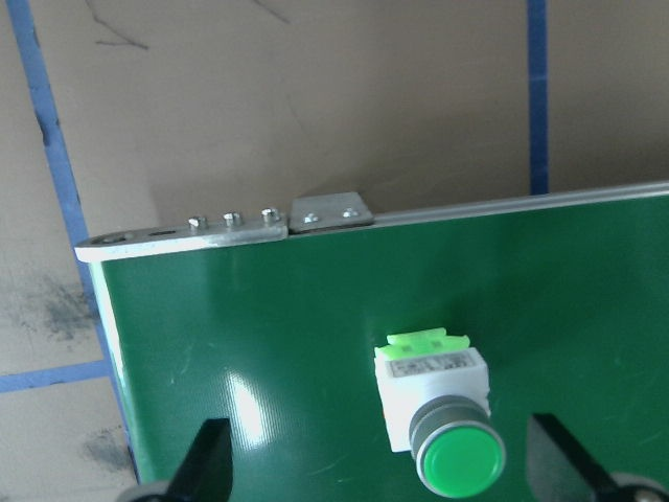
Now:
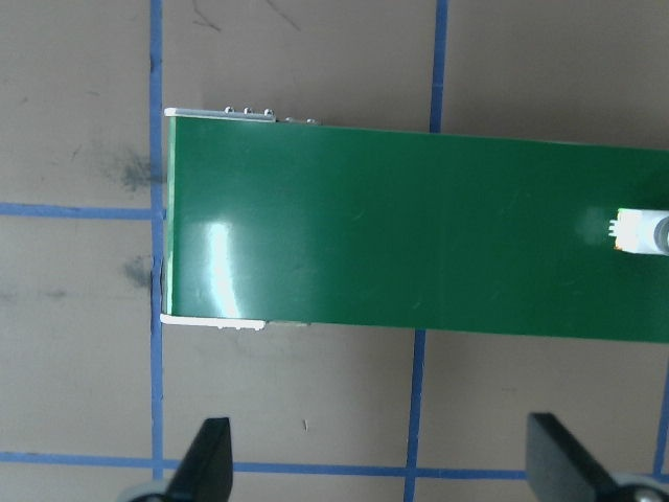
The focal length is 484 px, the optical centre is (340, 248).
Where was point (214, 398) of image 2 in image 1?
out of view
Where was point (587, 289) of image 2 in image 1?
out of view
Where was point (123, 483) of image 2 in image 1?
out of view
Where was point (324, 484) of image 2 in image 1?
out of view
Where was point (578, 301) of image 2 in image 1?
out of view
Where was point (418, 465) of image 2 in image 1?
out of view
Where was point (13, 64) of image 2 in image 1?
out of view
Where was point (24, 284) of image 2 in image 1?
out of view
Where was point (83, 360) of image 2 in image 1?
out of view
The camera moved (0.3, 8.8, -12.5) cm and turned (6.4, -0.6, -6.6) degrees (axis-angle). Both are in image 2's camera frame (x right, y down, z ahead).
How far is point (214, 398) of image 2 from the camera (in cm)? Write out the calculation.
Same point in image 1: out of view, so can't triangulate
Depth ≈ 45.2 cm
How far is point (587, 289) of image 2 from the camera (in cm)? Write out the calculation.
Same point in image 1: out of view, so can't triangulate
Depth ≈ 37.5 cm
